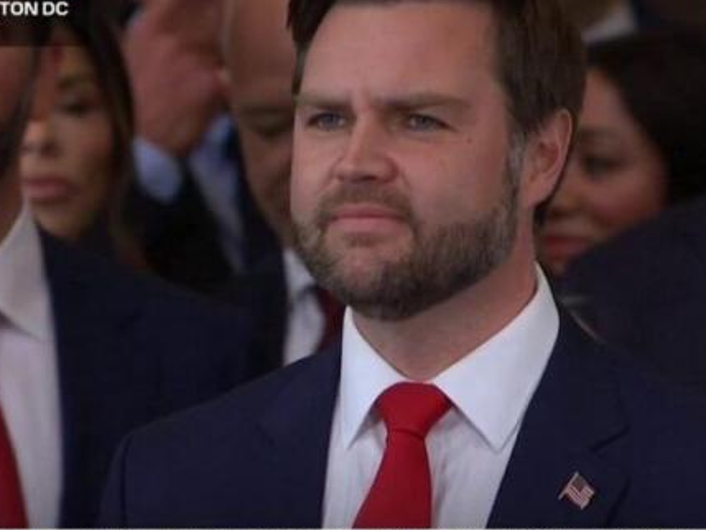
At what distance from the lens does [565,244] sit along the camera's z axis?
660 centimetres

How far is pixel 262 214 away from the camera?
665cm

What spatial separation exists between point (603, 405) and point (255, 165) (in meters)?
0.88

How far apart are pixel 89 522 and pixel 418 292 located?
643 millimetres

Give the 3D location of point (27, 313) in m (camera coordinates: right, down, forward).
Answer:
(-0.38, 0.06, 6.44)

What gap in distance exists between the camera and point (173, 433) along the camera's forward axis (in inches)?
242

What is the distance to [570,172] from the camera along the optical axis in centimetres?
660

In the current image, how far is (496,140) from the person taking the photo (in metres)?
5.92

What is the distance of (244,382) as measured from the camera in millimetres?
6443

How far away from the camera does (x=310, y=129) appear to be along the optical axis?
19.6ft

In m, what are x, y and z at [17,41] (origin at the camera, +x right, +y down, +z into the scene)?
(-0.39, -0.26, 6.47)

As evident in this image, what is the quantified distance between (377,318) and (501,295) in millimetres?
136

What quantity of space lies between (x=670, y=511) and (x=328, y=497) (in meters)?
0.40

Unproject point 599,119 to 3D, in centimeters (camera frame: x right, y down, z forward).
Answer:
(30, -17, 660)

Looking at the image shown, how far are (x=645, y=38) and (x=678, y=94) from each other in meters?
0.08

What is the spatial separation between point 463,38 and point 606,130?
2.32 feet

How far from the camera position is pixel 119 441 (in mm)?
6354

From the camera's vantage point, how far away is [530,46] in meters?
5.97
